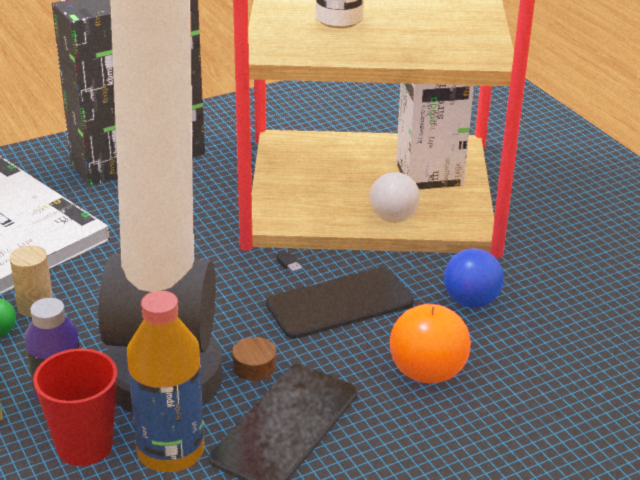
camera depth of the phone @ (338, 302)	128 centimetres.
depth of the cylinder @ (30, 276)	123 centimetres.
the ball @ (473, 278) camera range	125 centimetres.
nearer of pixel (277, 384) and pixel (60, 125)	Pixel (277, 384).
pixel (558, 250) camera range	138 centimetres.
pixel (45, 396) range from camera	104 centimetres.
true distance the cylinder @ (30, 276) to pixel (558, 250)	59 centimetres.
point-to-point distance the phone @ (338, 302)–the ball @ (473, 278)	14 centimetres.
